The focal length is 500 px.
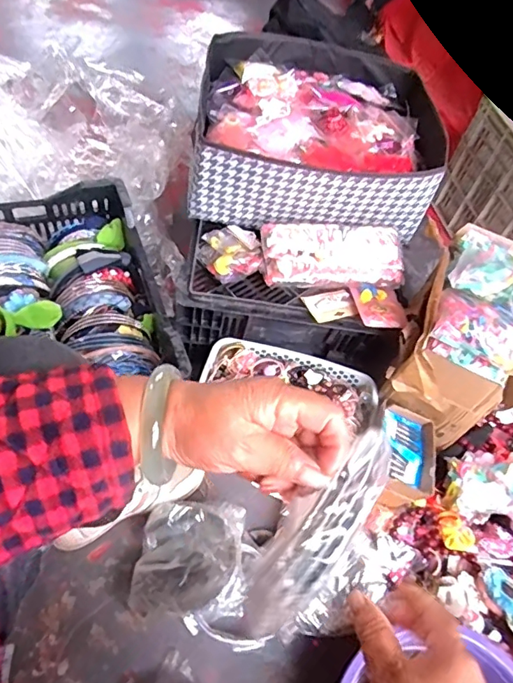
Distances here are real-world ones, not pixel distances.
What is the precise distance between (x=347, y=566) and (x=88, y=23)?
1.68m

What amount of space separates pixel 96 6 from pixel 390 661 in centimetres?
193.9

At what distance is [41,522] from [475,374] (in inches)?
24.53

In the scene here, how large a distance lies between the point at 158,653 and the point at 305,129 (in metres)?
0.81

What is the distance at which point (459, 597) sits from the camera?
0.74 meters

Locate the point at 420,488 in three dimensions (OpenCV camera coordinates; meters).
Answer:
(0.256, 0.230, 0.778)

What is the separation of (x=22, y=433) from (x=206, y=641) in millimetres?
562

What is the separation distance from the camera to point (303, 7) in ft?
4.40

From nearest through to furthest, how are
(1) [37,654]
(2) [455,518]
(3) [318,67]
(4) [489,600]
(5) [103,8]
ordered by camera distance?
(1) [37,654], (4) [489,600], (2) [455,518], (3) [318,67], (5) [103,8]

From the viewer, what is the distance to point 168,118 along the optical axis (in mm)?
1126

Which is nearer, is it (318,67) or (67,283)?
(67,283)

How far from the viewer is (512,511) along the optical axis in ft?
2.71

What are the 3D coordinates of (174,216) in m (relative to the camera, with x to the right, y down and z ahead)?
(-0.190, -0.289, 1.159)

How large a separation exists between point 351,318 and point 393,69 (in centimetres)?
52.4

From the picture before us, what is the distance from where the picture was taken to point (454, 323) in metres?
0.71

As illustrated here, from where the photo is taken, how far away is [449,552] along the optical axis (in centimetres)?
80.9

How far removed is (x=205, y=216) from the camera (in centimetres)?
87.0

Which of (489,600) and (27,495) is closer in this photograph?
(27,495)

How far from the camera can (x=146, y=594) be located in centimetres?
68.8

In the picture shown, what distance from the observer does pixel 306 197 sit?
31.46 inches

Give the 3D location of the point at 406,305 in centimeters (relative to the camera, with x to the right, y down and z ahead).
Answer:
(25.8, -6.2, 85.8)

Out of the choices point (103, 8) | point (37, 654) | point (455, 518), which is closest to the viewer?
point (37, 654)

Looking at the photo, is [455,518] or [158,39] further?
[158,39]
